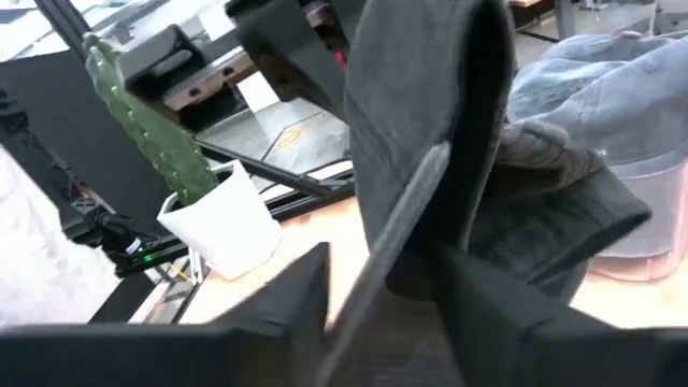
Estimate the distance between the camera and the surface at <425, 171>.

In this image, the depth of the surface at <425, 171> is roughly 88 millimeters.

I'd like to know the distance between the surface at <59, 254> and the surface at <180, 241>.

A straight line from the surface at <59, 254> to the surface at <180, 241> would be 1912 millimeters long.

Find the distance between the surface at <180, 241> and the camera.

The z-distance from the camera to the surface at <180, 241> is 756 millimeters.

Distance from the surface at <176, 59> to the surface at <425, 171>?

Straight-line distance, the surface at <425, 171> to the surface at <176, 59>: 136 millimeters.

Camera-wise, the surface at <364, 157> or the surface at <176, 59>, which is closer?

Of the surface at <364, 157> and the surface at <176, 59>, the lower depth value goes to the surface at <364, 157>.

